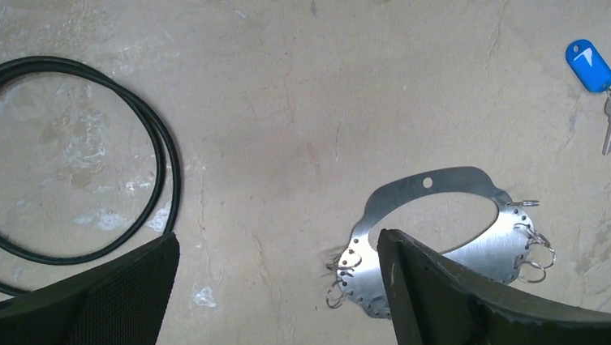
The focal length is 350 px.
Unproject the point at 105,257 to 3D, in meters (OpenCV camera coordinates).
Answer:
(-0.148, 0.063, 0.254)

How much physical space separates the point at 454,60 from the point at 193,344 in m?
0.304

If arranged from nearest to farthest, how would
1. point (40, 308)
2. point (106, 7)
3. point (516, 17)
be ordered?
point (40, 308), point (106, 7), point (516, 17)

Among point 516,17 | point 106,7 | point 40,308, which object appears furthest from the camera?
point 516,17

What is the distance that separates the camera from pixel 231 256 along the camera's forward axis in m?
0.267

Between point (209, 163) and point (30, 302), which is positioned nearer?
point (30, 302)

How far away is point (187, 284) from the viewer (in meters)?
0.264

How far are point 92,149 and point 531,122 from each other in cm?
34.3

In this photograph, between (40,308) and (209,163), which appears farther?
(209,163)

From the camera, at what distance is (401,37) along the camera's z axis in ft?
0.882

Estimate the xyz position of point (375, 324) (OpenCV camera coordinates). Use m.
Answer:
(0.058, 0.127, 0.288)

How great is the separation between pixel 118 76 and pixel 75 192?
0.089 m

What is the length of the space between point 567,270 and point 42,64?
1.470ft

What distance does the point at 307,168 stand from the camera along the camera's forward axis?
10.57 inches

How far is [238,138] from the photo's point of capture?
10.22 inches

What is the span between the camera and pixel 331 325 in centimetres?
28.3

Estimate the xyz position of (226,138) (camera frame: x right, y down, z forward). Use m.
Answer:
(-0.058, -0.025, 0.258)

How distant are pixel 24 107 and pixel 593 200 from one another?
1.503 feet

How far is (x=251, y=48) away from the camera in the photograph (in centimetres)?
25.5

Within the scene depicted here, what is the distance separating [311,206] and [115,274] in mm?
189

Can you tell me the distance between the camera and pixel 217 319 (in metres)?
0.270

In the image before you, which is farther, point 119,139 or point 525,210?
point 525,210

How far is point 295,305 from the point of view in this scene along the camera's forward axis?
0.909 ft
